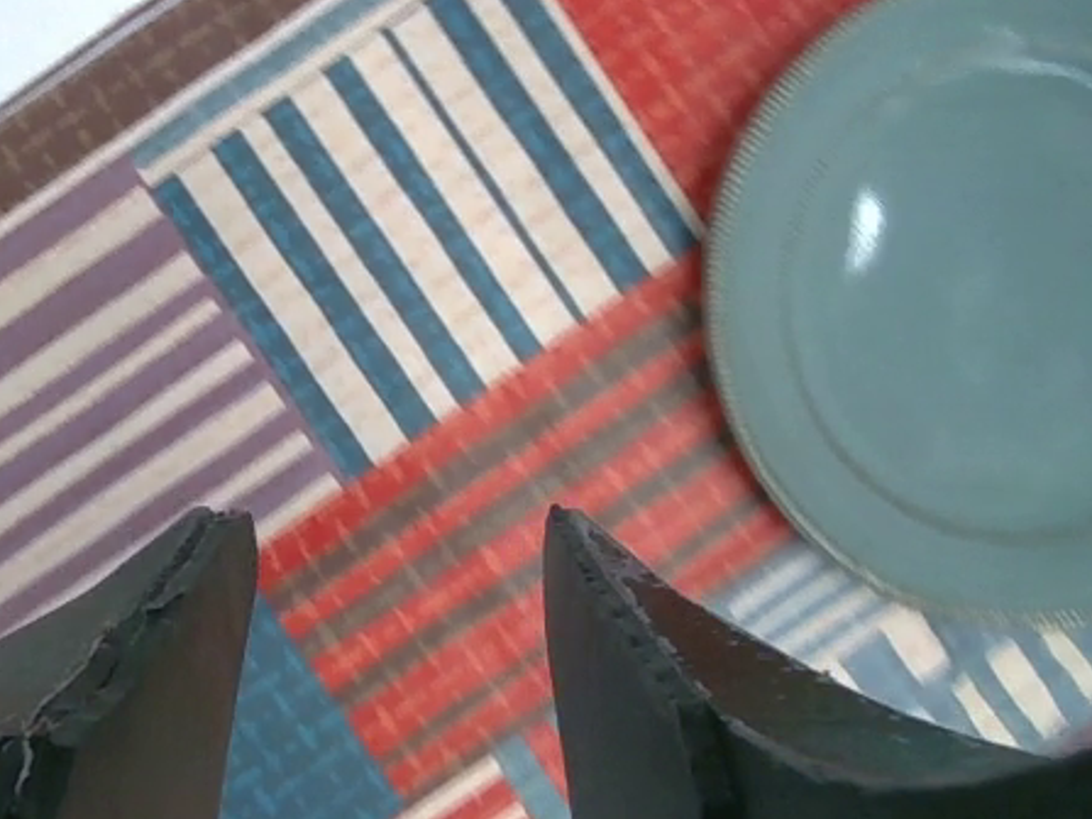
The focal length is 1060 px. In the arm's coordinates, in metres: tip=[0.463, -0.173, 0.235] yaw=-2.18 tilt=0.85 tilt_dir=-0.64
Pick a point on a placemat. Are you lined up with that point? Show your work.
Placemat: pixel (284, 279)
Spot straight below the gripper: (400, 427)
Gap right in the picture ≈ -0.039 m
Gap up in the picture ≈ 0.051 m
Picture right, in the arm's axes = (cos(yaw), sin(yaw)) = (cos(-2.18), sin(-2.18)) = (-0.572, -0.820)
Picture up, in the arm's axes = (-sin(yaw), cos(yaw)) = (0.820, -0.572)
Move = gap right · picture right + gap up · picture up = -0.039 · (-0.572, -0.820) + 0.051 · (0.820, -0.572) = (0.064, 0.003) m
New position = tip + move = (0.463, -0.173) + (0.064, 0.003) = (0.527, -0.170) m
Length of the move = √(0.064² + 0.003²) = 0.064 m
Lined up (within 0.02 m)? 0.064 ≥ 0.02, so no
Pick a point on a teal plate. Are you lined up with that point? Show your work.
Teal plate: pixel (1032, 255)
Spot straight below the gripper: (400, 427)
Gap right in the picture ≈ 0.216 m
Gap up in the picture ≈ 0.059 m
Picture right, in the arm's axes = (cos(yaw), sin(yaw)) = (cos(-2.18), sin(-2.18)) = (-0.572, -0.820)
Picture up, in the arm's axes = (-sin(yaw), cos(yaw)) = (0.820, -0.572)
Move = gap right · picture right + gap up · picture up = 0.216 · (-0.572, -0.820) + 0.059 · (0.820, -0.572) = (-0.075, -0.211) m
New position = tip + move = (0.463, -0.173) + (-0.075, -0.211) = (0.388, -0.384) m
Length of the move = √((-0.075)² + (-0.211)²) = 0.224 m
Lined up (within 0.02 m)? 0.224 ≥ 0.02, so no
